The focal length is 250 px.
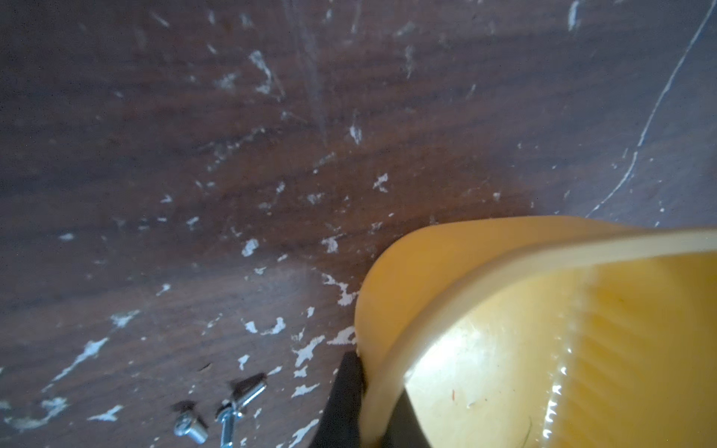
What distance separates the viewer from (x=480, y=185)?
118mm

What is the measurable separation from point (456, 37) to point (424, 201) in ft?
0.188

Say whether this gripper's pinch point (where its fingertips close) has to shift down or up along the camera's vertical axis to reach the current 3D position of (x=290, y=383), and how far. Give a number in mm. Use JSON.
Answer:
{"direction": "down", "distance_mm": 32}

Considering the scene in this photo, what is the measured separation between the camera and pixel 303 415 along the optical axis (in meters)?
0.154

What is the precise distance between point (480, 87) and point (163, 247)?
0.127 meters

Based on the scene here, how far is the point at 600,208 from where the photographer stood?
0.157 metres

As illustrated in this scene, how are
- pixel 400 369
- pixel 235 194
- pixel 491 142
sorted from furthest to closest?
pixel 491 142 > pixel 235 194 > pixel 400 369

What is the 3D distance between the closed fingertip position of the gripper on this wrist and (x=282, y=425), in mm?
97

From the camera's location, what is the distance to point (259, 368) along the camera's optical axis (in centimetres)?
12.5

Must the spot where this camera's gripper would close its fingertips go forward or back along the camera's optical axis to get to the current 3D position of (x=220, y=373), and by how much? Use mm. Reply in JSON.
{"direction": "forward", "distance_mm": 23}

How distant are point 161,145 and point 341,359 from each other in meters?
0.125

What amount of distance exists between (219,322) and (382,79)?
0.110 metres

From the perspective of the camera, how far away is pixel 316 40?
0.074 metres

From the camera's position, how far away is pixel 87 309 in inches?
3.41

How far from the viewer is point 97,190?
7.3 centimetres

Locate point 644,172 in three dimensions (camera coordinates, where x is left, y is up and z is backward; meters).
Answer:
(-0.177, 0.028, -0.157)

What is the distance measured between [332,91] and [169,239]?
7.2 centimetres

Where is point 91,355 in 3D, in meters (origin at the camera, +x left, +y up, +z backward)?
(0.101, -0.047, -0.094)

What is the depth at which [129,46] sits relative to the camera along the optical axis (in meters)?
0.063

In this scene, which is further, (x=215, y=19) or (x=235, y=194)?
(x=235, y=194)

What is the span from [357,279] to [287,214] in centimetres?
4.6

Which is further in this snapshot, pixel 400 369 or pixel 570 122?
pixel 570 122

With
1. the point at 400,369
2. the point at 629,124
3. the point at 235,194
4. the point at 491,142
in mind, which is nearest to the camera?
the point at 400,369

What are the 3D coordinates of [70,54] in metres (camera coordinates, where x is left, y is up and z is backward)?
(0.070, 0.037, -0.060)

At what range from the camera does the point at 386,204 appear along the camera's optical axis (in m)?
0.107

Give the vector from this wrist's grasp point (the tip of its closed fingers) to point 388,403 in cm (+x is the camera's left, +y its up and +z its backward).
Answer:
(-0.7, 0.7, 3.1)

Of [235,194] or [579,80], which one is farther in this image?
[579,80]
